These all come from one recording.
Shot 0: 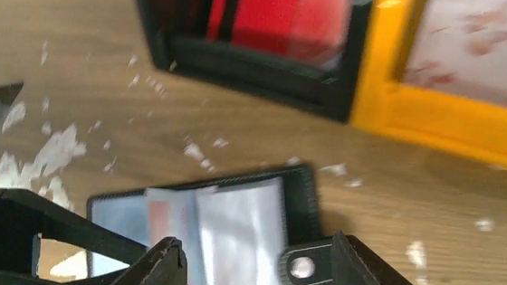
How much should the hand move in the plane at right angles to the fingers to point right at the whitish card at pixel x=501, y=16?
right 0.119 metres, then up 0.048 metres
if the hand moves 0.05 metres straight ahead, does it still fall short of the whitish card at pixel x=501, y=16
yep
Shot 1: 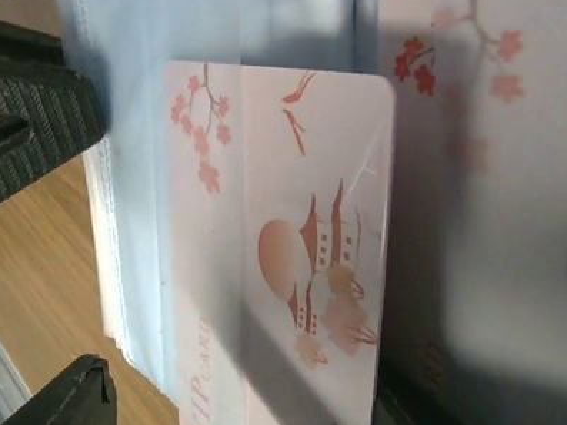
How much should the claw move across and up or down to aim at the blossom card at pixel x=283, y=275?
right 0.008 metres, then up 0.022 metres
